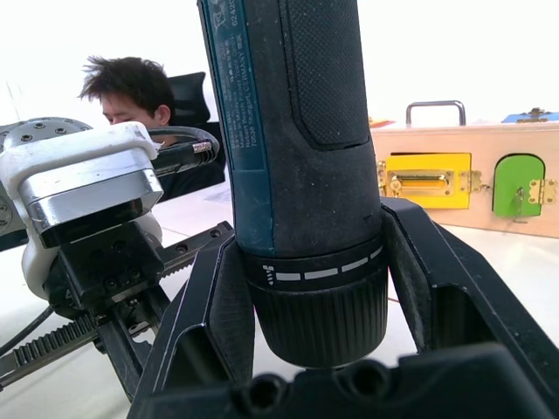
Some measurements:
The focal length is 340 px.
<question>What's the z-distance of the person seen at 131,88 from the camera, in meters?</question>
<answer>0.914</answer>
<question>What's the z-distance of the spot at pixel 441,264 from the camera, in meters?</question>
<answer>0.063</answer>
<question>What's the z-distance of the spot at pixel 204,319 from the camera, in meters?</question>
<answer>0.062</answer>
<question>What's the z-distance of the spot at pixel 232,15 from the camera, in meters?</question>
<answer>0.067</answer>
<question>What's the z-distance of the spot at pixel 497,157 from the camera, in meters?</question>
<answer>0.357</answer>
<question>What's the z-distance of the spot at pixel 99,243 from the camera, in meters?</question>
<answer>0.133</answer>
